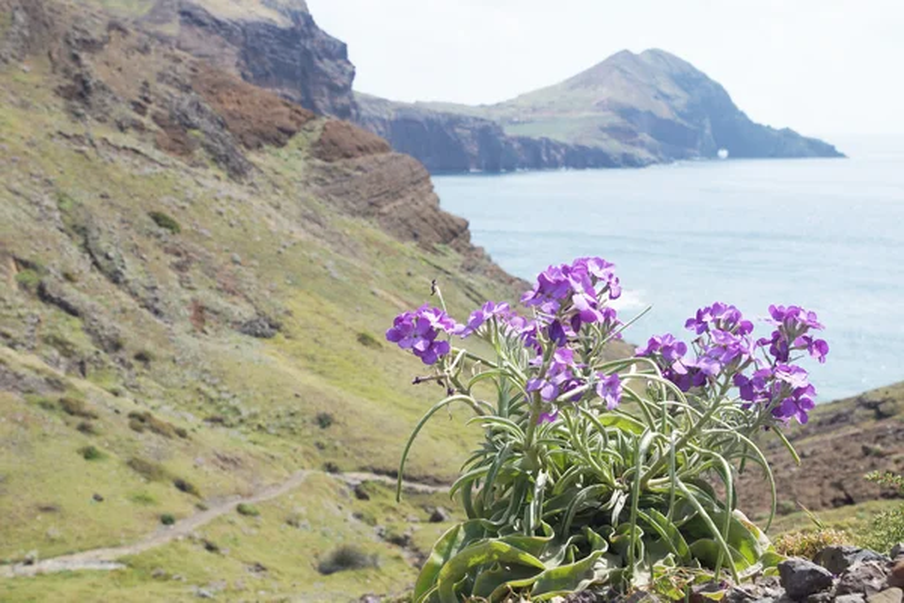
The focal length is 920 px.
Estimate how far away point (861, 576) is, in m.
4.051
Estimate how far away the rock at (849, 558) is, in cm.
459.4
